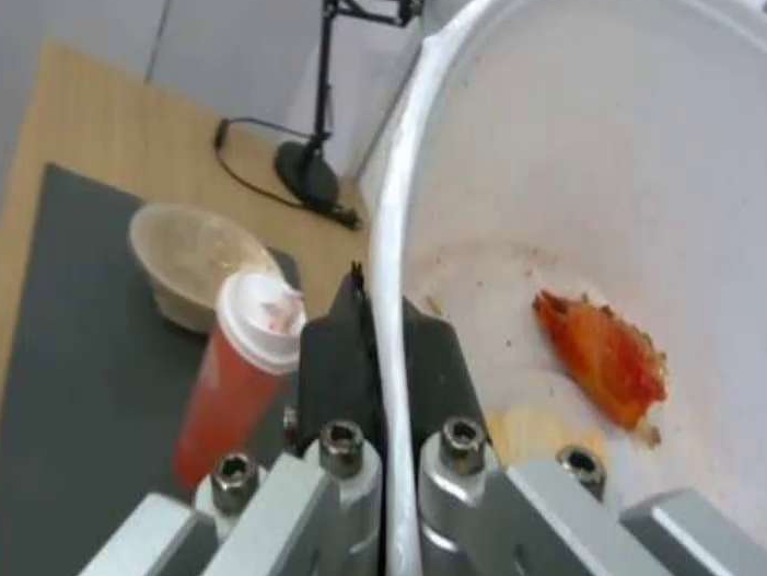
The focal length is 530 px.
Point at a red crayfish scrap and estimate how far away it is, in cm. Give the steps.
Location: (603, 352)
Opposite edges: (578, 386), (637, 327)
Span in the image = sqrt((637 - 578)^2 + (386 - 327)^2) = 83 px
Physical span: about 3.5 cm
Distance from the camera = focal length * physical span / span in the image = 530 * 3.5 / 83 = 22.3 cm
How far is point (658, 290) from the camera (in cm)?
21.9
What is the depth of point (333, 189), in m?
1.093
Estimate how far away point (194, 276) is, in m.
0.730
